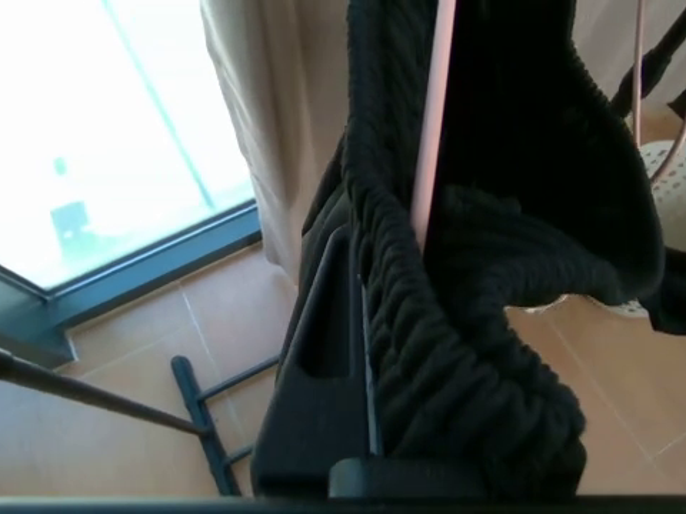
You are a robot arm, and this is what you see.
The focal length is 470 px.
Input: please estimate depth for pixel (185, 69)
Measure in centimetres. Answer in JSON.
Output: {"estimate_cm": 84.8}
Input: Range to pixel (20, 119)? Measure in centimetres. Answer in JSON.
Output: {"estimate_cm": 77.1}
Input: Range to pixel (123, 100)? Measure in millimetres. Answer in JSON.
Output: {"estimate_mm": 841}
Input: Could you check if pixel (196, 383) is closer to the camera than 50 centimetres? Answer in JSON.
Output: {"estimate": false}
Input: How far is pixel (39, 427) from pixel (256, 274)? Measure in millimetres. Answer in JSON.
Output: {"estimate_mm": 640}
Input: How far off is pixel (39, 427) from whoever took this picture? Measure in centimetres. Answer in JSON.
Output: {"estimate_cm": 114.5}
